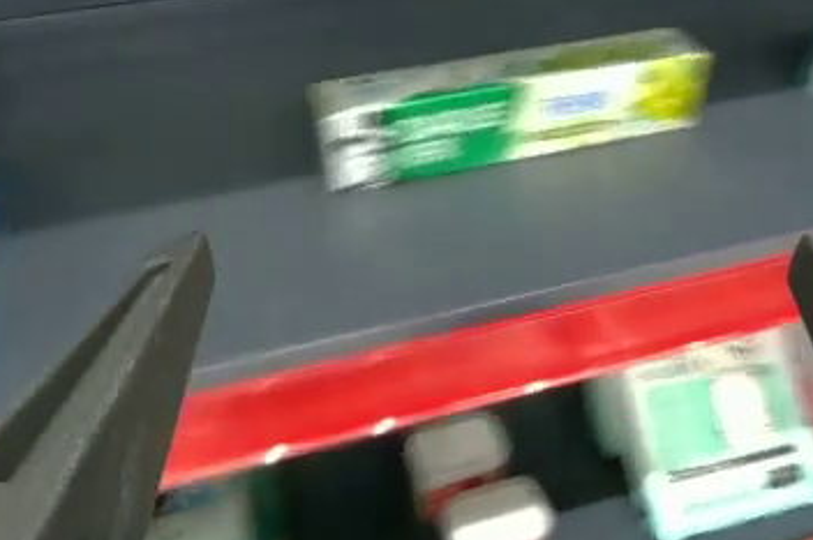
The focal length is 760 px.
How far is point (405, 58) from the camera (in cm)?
54.4
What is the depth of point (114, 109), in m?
0.504
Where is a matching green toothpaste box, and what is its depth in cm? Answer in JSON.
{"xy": [421, 123], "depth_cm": 40.7}
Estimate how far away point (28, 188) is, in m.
0.439
